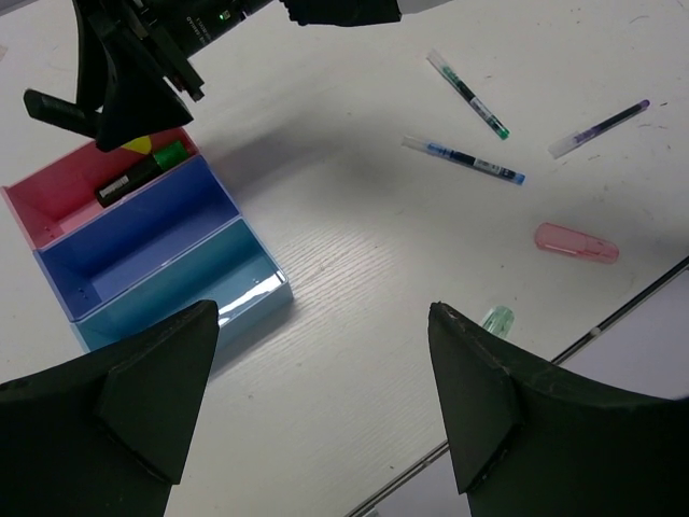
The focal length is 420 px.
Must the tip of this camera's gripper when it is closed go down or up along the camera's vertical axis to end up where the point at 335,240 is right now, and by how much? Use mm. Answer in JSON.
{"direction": "up", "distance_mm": 40}

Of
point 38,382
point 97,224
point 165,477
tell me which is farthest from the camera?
point 97,224

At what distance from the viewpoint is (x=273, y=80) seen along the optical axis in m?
0.501

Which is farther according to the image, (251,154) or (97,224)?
(251,154)

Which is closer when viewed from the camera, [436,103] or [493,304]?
[493,304]

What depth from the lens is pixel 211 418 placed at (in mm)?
394

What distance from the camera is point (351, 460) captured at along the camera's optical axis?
38.6 cm

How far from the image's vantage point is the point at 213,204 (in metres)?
0.450

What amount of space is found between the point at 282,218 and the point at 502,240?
0.235m

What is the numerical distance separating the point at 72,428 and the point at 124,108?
30.7 cm

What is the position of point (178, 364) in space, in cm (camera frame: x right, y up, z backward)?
(-4.3, -2.8, -11.4)

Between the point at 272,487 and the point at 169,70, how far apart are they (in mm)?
355

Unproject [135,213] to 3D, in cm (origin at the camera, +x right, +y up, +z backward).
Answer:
(-19.0, 4.6, -39.7)

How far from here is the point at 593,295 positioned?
434mm

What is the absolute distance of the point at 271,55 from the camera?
1.678 ft

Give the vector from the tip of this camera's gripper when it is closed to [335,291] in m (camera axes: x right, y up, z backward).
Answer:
(0.004, -0.012, -0.281)

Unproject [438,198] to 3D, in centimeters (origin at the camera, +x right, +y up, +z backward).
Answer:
(11.2, 7.0, -46.2)

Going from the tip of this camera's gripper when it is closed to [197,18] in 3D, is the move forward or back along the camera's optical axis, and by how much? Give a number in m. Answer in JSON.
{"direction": "forward", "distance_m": 0.143}

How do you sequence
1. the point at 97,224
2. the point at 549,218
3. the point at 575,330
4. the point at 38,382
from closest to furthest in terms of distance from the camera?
the point at 38,382
the point at 97,224
the point at 575,330
the point at 549,218

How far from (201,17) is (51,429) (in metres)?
0.307

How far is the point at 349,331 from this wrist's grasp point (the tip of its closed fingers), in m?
0.276

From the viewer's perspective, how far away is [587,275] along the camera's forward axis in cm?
44.0

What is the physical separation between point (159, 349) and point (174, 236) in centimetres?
36.3

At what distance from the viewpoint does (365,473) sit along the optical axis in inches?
15.09

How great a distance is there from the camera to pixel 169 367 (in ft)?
0.356

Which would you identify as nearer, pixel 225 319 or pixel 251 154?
pixel 225 319

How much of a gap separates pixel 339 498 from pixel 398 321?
0.170 metres
